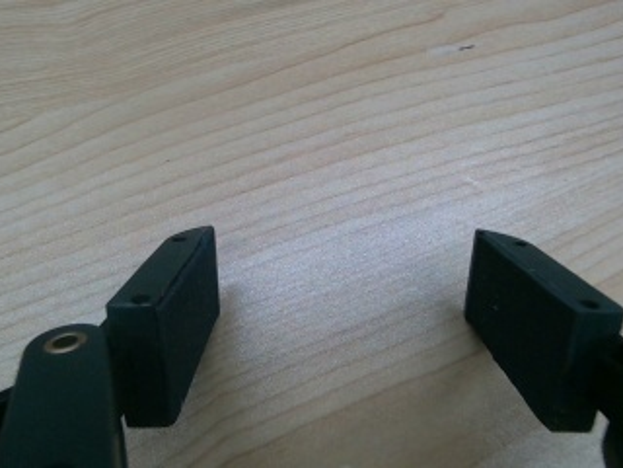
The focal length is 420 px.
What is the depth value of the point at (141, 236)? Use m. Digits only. 0.119
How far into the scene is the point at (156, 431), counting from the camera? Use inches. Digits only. 3.7
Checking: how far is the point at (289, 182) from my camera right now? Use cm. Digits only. 12.9
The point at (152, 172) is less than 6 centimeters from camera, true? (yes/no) No.
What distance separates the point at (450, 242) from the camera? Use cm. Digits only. 12.0
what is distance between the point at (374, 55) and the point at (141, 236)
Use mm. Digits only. 106
